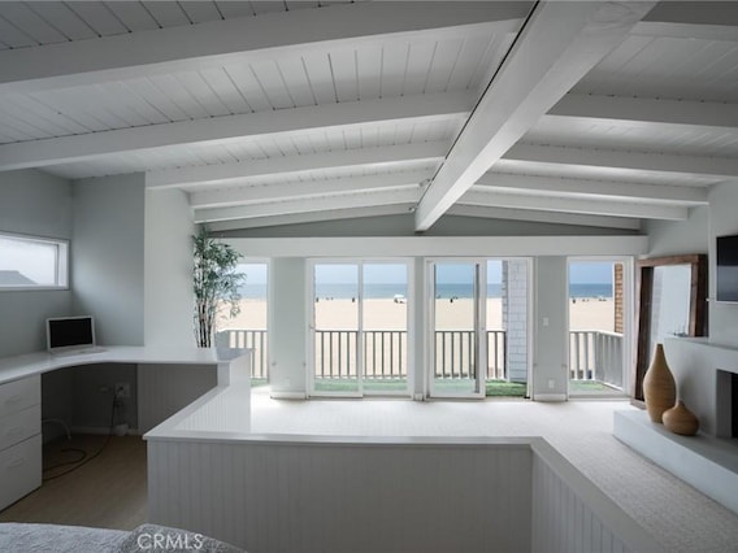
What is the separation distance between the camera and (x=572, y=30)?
4.31ft

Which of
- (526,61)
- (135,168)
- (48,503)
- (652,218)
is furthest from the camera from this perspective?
(652,218)

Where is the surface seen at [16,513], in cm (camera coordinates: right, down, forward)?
(-232, 156, 237)

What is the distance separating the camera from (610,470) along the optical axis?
3.50 meters

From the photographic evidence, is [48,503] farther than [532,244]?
No

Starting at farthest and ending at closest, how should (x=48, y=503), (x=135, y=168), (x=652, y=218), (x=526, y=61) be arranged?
1. (x=652, y=218)
2. (x=135, y=168)
3. (x=48, y=503)
4. (x=526, y=61)

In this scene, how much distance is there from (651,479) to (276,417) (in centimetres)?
379

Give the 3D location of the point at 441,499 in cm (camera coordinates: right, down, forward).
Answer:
(36, 113, 193)

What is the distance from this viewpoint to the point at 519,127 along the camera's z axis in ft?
6.81

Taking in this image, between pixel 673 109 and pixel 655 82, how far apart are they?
0.32 m

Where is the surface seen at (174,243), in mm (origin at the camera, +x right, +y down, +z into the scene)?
(-2227, -379, 4221)

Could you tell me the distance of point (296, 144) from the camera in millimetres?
3203

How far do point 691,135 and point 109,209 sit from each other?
5083 mm

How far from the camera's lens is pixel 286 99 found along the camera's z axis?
242cm

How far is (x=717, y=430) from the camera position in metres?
3.58

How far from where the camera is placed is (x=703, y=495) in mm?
3119

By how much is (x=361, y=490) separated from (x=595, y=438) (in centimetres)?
343

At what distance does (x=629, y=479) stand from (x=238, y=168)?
14.6ft

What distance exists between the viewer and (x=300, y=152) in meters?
3.38

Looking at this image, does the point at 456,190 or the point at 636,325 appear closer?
the point at 456,190

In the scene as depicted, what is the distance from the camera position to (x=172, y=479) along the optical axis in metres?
1.92

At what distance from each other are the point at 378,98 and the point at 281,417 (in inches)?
149

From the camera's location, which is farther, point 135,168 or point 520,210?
point 520,210
